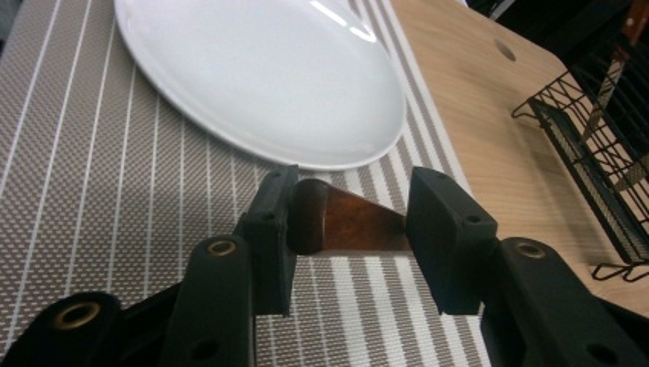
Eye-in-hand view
Operator: What is the distance between the camera and the surface at x=100, y=150 (m)? Reply in plain English.
Robot: The camera sees the surface at x=100, y=150 at a depth of 0.151m.
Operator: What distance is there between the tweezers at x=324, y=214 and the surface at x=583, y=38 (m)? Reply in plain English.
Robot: I can't see the tweezers here.
Operator: In terms of depth, which comes first from the camera: the surface at x=568, y=245 or the surface at x=521, y=285? Reply in plain English.
Robot: The surface at x=568, y=245 and the surface at x=521, y=285 differ in depth, and the closer of them is the surface at x=521, y=285.
Operator: How far does the surface at x=22, y=135 sit from the plate at x=260, y=69 (m)? Reply in plain English.
Robot: The plate at x=260, y=69 and the surface at x=22, y=135 are 0.134m apart.
